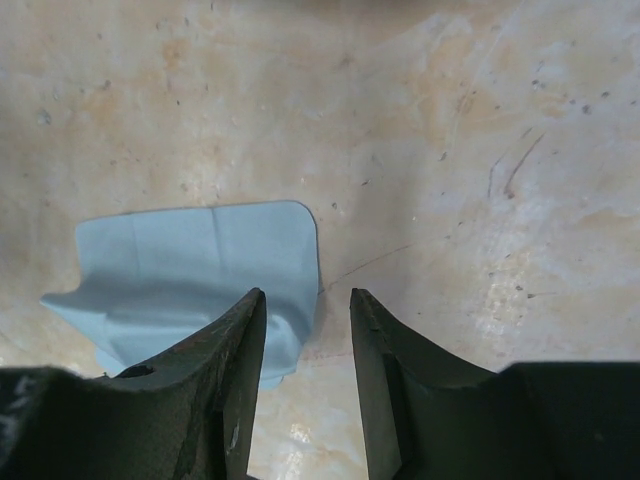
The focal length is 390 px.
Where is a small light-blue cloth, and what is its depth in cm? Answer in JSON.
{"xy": [165, 270], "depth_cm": 20.4}
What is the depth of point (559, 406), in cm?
3.2
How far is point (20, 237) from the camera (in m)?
0.224
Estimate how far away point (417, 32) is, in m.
0.157
